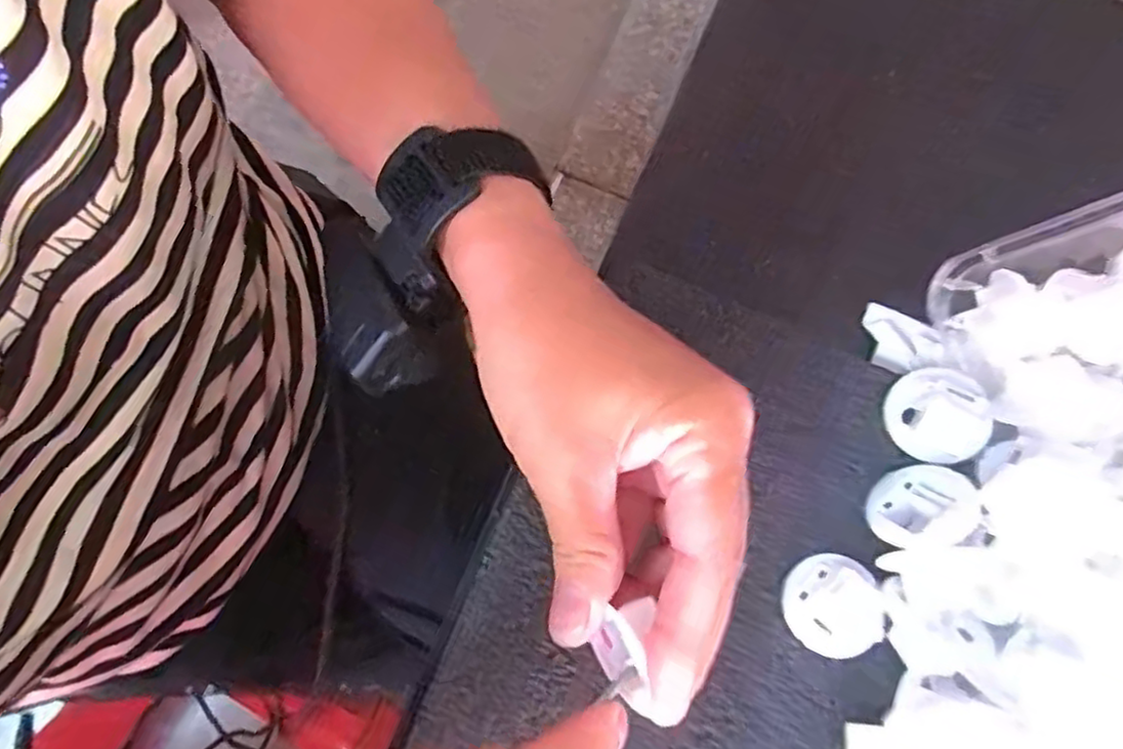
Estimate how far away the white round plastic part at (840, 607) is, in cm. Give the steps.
Edges: (834, 554), (834, 661)
Actual size ≈ 3.7 cm
Size in the image = 661 - 554 = 107 px
Focal length ≈ 690 px
Distance = focal length * actual size / size in the image = 690 * 3.7 / 107 = 23.9 cm
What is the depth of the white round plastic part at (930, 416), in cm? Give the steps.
Edges: (882, 418), (994, 418)
Actual size ≈ 4.0 cm
Size in the image = 994 - 882 = 112 px
Distance = focal length * actual size / size in the image = 690 * 4.0 / 112 = 24.6 cm
